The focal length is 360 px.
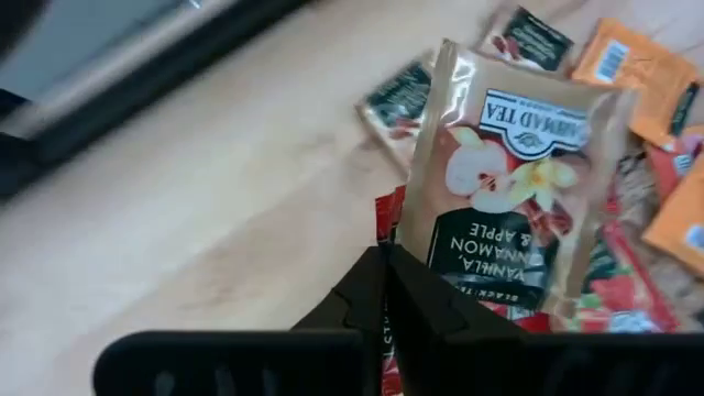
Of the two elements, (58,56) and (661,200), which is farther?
(58,56)

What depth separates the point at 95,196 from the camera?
0.22m

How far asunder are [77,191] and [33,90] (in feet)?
0.24

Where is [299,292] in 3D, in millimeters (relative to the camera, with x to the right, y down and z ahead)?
(-33, 56, 218)

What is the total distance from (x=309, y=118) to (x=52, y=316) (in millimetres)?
199

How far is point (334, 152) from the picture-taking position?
0.738 feet

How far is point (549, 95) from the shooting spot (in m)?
0.10

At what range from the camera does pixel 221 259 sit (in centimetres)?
21.9

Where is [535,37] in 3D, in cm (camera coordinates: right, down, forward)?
(11.8, -10.6, 23.0)

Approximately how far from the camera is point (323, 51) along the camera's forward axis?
230 millimetres

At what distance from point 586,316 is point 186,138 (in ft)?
0.88

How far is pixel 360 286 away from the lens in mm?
77

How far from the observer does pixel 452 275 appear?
0.11 m

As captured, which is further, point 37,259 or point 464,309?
point 37,259

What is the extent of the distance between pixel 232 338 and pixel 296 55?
22.3cm

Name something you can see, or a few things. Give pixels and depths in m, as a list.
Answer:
- tea sachet [508, 188]: 0.106 m
- loose sachets [649, 76]: 0.224 m
- bench [220, 188]: 0.223 m

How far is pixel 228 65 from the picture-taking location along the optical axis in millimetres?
228

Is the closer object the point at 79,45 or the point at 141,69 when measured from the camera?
the point at 141,69
